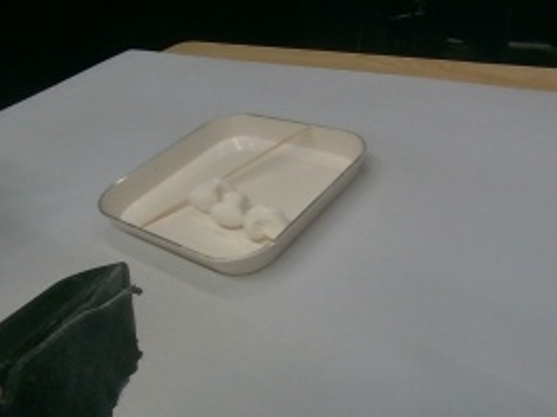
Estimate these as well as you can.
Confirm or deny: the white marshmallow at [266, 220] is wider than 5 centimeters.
No.
